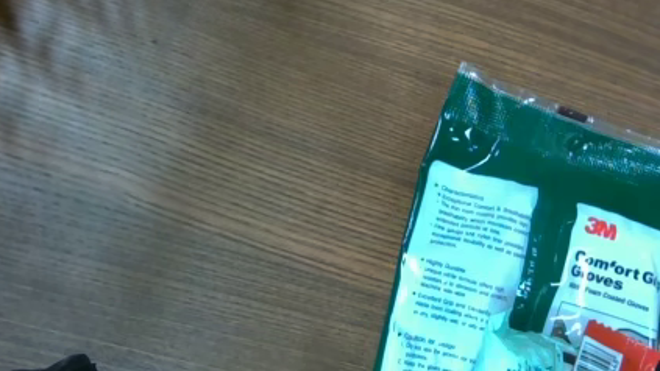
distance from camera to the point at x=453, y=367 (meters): 0.210
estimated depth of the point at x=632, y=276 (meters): 0.218
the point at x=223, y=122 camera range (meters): 0.236
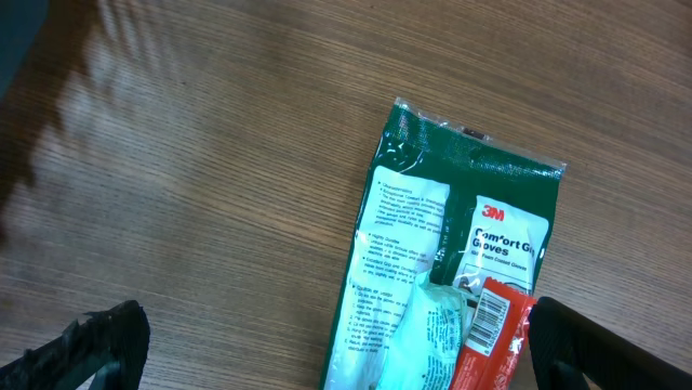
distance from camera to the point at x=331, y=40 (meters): 0.246
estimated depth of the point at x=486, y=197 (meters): 0.235
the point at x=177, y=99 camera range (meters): 0.225
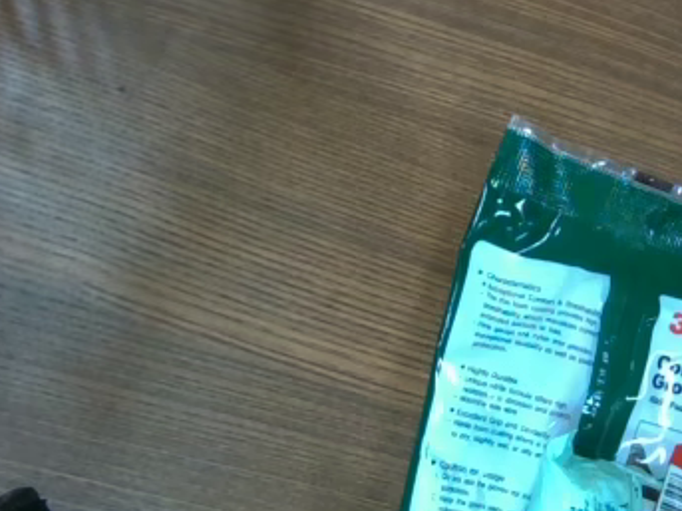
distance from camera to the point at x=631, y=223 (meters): 0.229
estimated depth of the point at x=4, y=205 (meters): 0.234
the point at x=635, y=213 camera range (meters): 0.230
